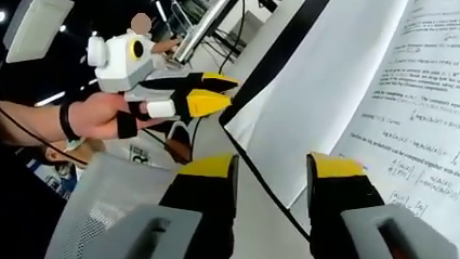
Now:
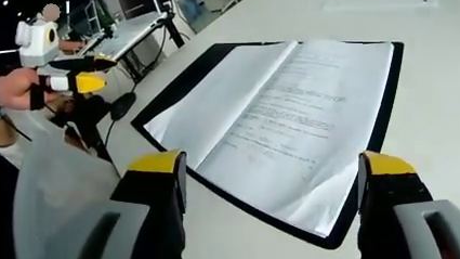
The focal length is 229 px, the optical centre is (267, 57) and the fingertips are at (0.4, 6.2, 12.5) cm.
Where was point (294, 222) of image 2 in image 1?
out of view
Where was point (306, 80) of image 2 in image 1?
out of view
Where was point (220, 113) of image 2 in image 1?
[334, 86]
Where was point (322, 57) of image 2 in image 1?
out of view
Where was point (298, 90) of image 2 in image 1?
out of view
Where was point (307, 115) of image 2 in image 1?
out of view
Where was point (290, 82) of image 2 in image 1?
[446, 11]
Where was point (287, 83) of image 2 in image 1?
[441, 14]
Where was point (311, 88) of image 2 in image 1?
out of view
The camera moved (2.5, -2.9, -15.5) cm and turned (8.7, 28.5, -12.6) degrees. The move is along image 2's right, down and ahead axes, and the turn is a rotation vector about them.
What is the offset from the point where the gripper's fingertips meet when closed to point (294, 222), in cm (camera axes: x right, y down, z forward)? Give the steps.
Same point in image 1: out of view, so can't triangulate
Estimated depth ≈ 16.8 cm
Right of the camera ≈ 2.5 cm
Down from the camera ≈ 15.1 cm
From the fingertips = (right, down, depth) − fingertips = (2.5, 15.1, 16.8) − (0.4, 6.2, 12.5) = (2.1, 8.9, 4.3) cm
Would the fingertips close on that exact spot? no
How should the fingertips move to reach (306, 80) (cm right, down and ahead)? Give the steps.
Same point in image 1: out of view, so can't triangulate
Estimated depth ≈ 33.5 cm
Right of the camera ≈ 5.8 cm
Down from the camera ≈ 3.5 cm
From the fingertips = (right, down, depth) − fingertips = (5.8, 3.5, 33.5) − (0.4, 6.2, 12.5) = (5.4, -2.7, 21.0) cm
Would the fingertips close on that exact spot? no
